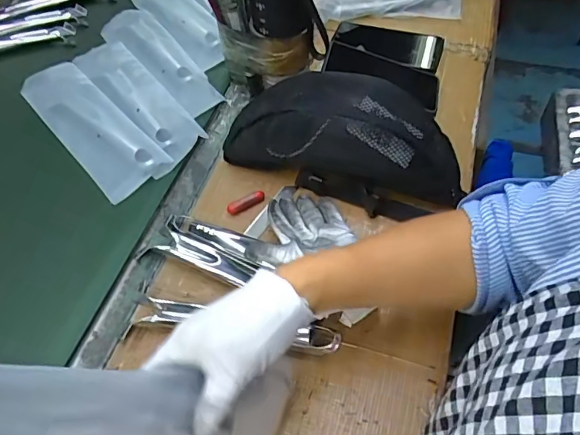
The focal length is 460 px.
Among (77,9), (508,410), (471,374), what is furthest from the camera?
(77,9)

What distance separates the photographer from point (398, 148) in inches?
19.77

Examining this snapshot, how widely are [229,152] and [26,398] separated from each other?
387 mm

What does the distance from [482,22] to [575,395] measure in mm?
679

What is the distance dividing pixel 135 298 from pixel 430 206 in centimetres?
34.5

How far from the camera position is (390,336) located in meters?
0.458

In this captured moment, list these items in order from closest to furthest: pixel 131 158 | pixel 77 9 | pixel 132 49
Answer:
pixel 131 158 → pixel 132 49 → pixel 77 9

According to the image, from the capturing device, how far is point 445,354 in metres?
0.445

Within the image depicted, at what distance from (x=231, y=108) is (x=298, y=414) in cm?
41.9

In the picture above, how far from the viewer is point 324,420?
0.422 metres

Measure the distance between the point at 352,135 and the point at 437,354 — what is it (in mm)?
239

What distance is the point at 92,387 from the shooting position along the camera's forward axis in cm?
27.4

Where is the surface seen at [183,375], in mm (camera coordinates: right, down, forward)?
(-70, 104, 305)

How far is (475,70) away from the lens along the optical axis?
67.2 centimetres

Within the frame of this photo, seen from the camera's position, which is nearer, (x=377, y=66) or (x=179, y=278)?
(x=179, y=278)

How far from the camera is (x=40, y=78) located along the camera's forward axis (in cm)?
68.2

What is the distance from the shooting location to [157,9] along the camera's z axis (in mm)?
791

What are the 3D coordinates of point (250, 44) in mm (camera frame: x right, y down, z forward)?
(-50, -221, 585)

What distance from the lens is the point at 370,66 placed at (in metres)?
0.657

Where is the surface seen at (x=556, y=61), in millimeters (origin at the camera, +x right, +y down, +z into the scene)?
(991, -581, 1727)

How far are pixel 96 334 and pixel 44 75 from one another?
43.0 cm

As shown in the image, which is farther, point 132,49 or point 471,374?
point 132,49

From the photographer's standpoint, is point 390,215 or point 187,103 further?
point 187,103
